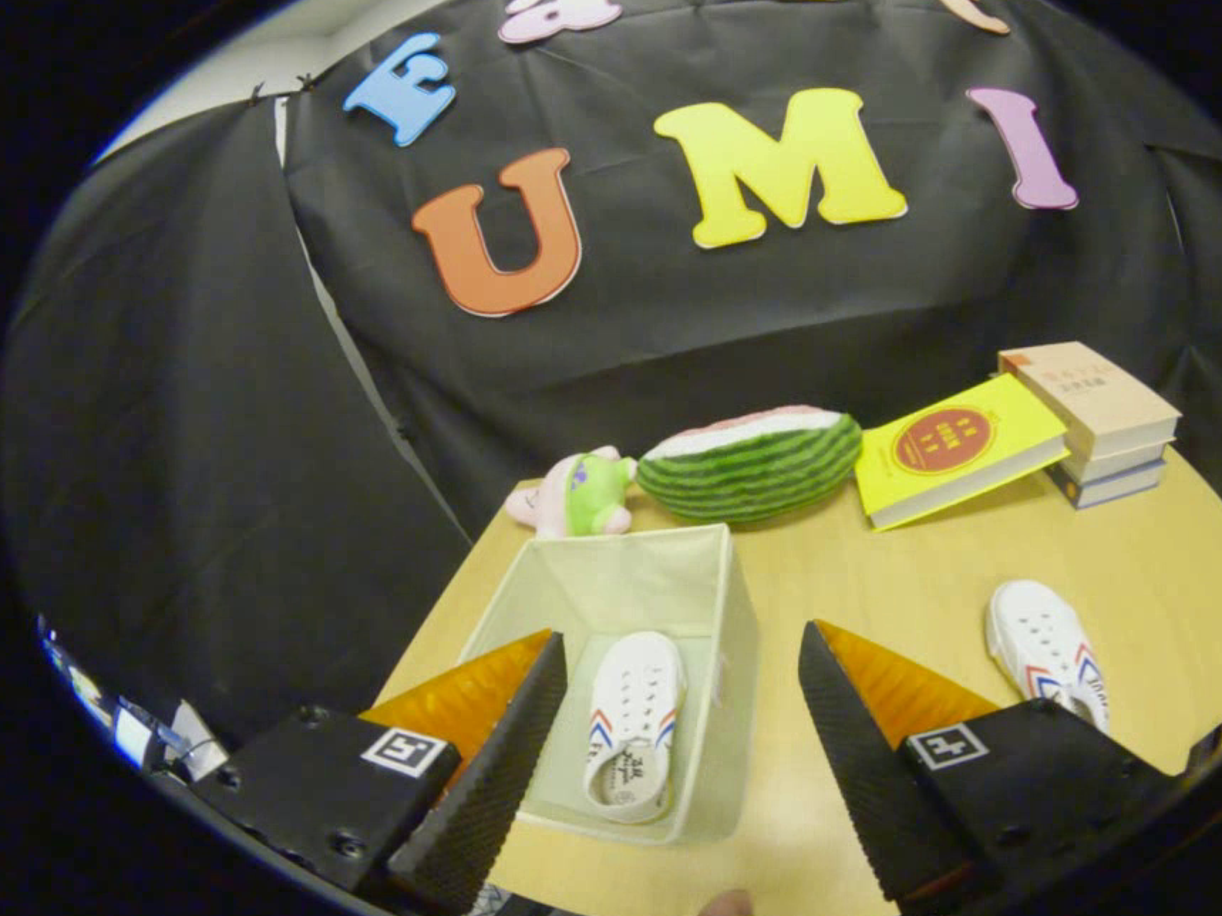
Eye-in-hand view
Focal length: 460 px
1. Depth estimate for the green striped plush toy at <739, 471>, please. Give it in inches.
20.6 inches
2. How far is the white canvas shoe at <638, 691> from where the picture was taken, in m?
0.334 meters
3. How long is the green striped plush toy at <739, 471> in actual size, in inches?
11.2 inches
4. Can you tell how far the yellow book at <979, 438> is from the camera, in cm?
48.6 centimeters
